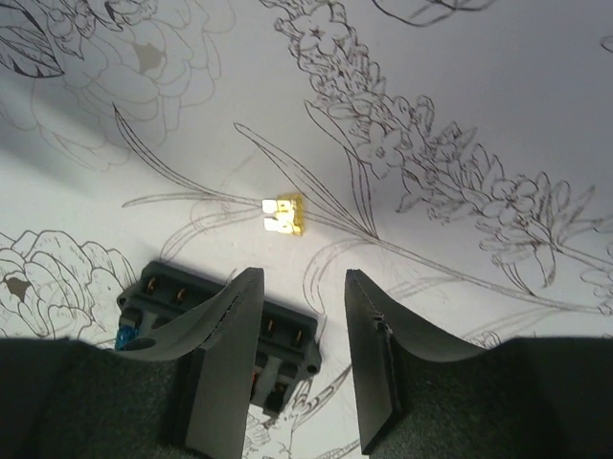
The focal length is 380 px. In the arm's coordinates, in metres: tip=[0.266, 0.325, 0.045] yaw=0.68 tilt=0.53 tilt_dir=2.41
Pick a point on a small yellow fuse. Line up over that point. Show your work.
Small yellow fuse: pixel (283, 210)
Spot straight below the gripper: (305, 242)
Offset right in the image ≈ -0.009 m
Offset up in the image ≈ 0.016 m
Image right, in the arm's axes = (cos(yaw), sin(yaw)) = (cos(0.68), sin(0.68)) = (0.778, 0.629)
Image up, in the arm's axes = (-sin(yaw), cos(yaw)) = (-0.629, 0.778)
Move = offset right × image right + offset up × image up = -0.009 × (0.778, 0.629) + 0.016 × (-0.629, 0.778) = (-0.017, 0.007) m
Goal = tip + move = (0.266, 0.325) + (-0.017, 0.007) = (0.249, 0.332) m
Length of the move = √((-0.017)² + 0.007²) = 0.018 m
Lined up already (within 0.02 m)? 0.018 < 0.02, so yes
